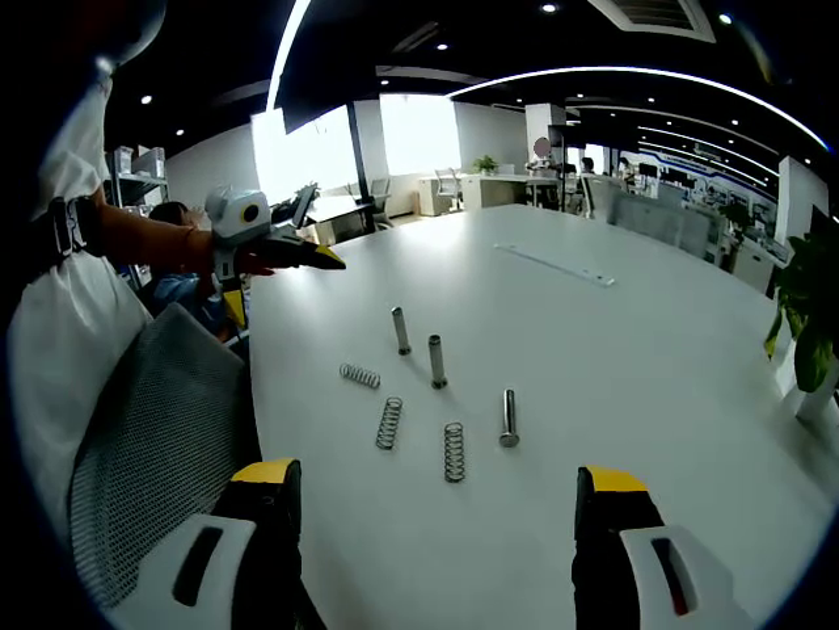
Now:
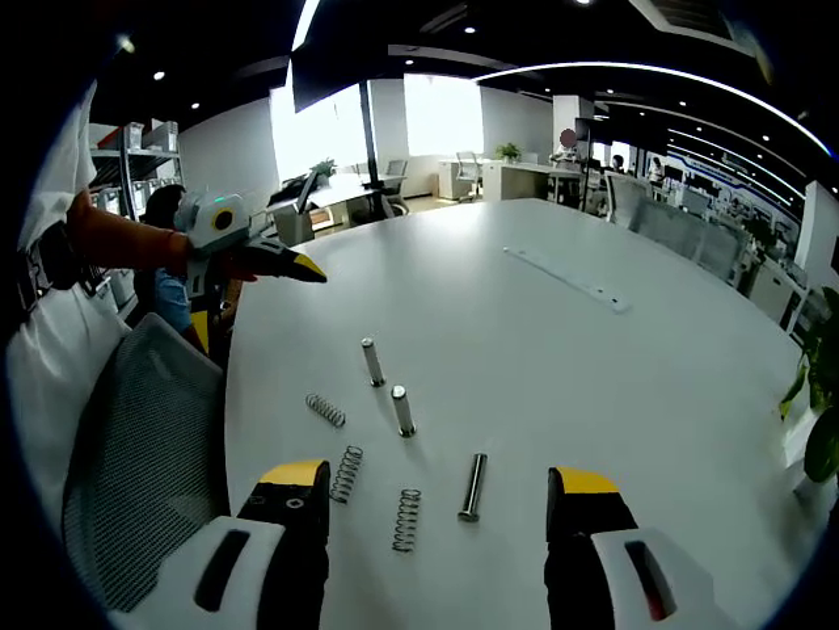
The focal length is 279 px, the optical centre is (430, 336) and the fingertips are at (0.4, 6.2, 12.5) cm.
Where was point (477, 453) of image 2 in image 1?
[505, 389]
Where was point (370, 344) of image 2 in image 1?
[399, 310]
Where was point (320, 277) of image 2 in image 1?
[339, 264]
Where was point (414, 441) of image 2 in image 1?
[447, 391]
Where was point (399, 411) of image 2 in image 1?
[433, 362]
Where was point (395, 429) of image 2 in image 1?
[427, 384]
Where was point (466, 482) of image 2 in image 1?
[500, 411]
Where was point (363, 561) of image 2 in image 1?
[416, 494]
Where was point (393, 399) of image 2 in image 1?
[430, 348]
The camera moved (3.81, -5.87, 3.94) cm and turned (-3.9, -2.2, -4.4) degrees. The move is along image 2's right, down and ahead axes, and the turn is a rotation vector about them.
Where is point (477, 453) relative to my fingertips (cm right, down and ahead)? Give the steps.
Same point in image 1: (505, 389)
Lens distortion: too large to triangulate
Depth: about 22.7 cm
Right of the camera: about 4.1 cm
Down from the camera: about 10.2 cm
Offset = (right, down, depth) - fingertips = (4.1, 10.2, 22.7) - (0.4, 6.2, 12.5) = (3.7, 4.0, 10.2) cm
Between the fingers? no
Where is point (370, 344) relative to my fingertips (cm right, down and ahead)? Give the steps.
Same point in image 1: (399, 310)
Lens distortion: small
Without the rotation = (399, 310) rotated by (3.9, 2.2, 4.4) degrees = (412, 289)
Shift in y = 289 - 344 = -55 px
Pixels from centre = 289 - 336 = -47 px
Depth = (focal length * move down - pixels from centre * move ahead) / shift = (279 * (-5.87) - (-47) * 3.94) / (-55) = (-1637.73 - (-185.18)) / (-55) = -1452.55 / (-55) = 26.4 cm
Right of the camera = (x - centre x) * depth / focal length = (370 - 430) * 26.4 / 279 = -5.7 cm
Down from the camera = (y - centre y) * depth / focal length = (344 - 336) * 26.4 / 279 = 0.8 cm
Offset = (right, down, depth) - fingertips = (-5.7, 0.8, 26.4) - (0.4, 6.2, 12.5) = (-6.1, -5.4, 13.9) cm
Between the fingers? no
